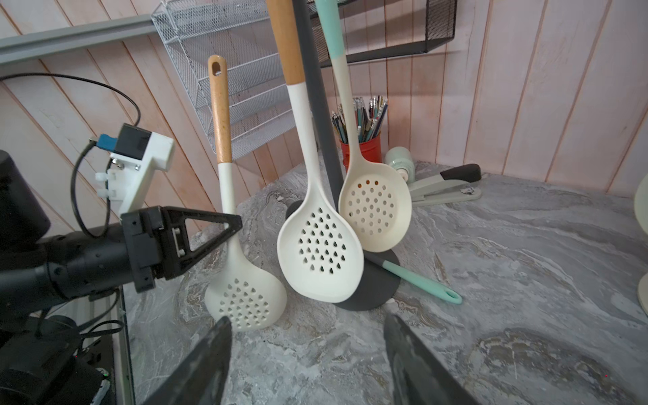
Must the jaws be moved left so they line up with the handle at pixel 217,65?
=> Yep.
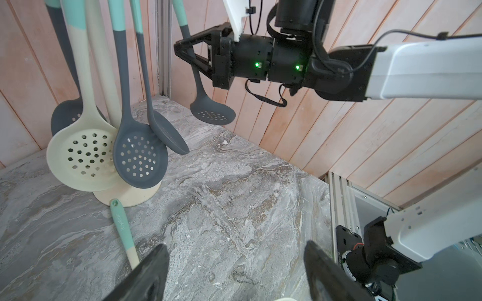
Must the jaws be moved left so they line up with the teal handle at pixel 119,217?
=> Yep.
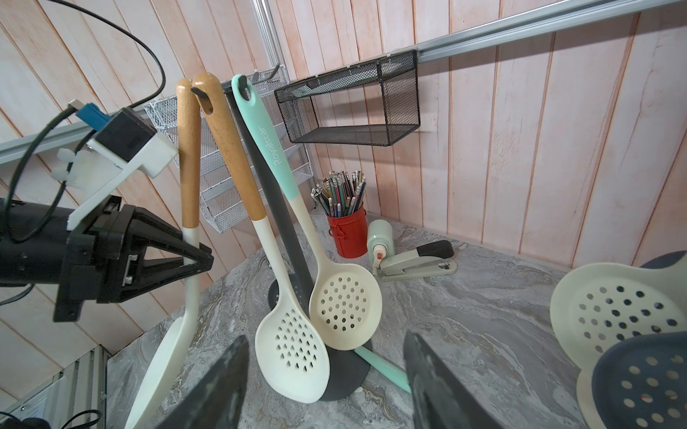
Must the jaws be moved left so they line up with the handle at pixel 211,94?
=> Yep.
